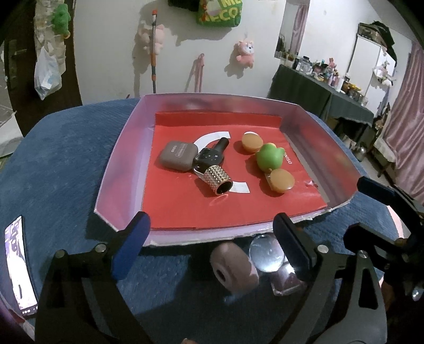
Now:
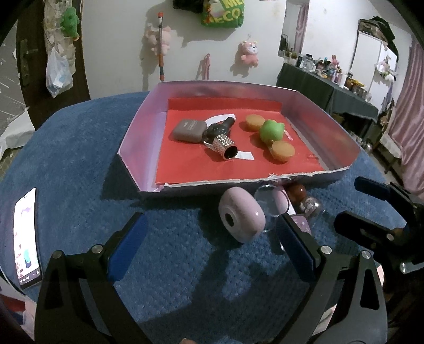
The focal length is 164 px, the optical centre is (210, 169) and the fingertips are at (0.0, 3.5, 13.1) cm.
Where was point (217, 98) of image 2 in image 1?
[210, 112]
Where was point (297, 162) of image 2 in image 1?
[296, 193]
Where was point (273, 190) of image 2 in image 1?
[268, 239]
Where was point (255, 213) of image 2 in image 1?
[248, 275]
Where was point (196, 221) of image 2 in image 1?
[186, 269]
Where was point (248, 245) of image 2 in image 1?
[241, 296]
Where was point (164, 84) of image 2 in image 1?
[151, 96]
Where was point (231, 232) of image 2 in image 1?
[223, 284]
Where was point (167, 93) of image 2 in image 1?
[154, 106]
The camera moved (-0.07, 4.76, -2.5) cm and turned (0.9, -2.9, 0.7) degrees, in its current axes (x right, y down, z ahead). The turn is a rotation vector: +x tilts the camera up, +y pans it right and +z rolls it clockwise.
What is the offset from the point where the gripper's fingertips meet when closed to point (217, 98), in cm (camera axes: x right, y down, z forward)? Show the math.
In image 1: (210, 112)
Lens distortion: too large to triangulate
Depth ≈ 31.6 cm
Right of the camera ≈ 1.5 cm
Down from the camera ≈ -14.7 cm
Offset = (right, down, depth) − fingertips = (1.5, -14.7, 31.6) − (0.0, 3.5, 13.1) = (1.5, -18.2, 18.5) cm
Would the fingertips close on that exact spot? no
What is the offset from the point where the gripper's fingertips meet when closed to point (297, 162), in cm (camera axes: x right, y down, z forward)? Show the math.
In image 1: (296, 193)
Lens distortion: too large to triangulate
Depth ≈ 23.7 cm
Right of the camera ≈ 14.1 cm
Down from the camera ≈ -1.1 cm
Offset = (right, down, depth) − fingertips = (14.1, -1.1, 23.7) − (0.0, 3.5, 13.1) = (14.1, -4.6, 10.6) cm
Would the fingertips close on that exact spot? no
